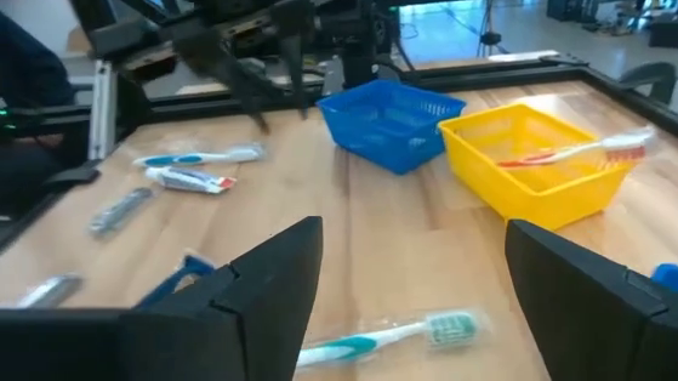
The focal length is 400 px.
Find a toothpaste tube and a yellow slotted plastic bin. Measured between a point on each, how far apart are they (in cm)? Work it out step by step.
Toothpaste tube: at (176, 178), depth ≈ 44.1 cm
Yellow slotted plastic bin: at (551, 194), depth ≈ 29.6 cm
Gap across the image ≈ 35.9 cm
Depth gap = 44.1 − 29.6 = 14.5 cm
Total distance = √(gap across the image² + depth gap²) = √(35.9² + 14.5²) = 38.7 cm
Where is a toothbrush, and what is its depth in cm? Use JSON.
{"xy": [449, 327], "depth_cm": 25.1}
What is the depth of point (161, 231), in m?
0.381
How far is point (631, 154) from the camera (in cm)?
31.6
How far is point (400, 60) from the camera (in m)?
0.719
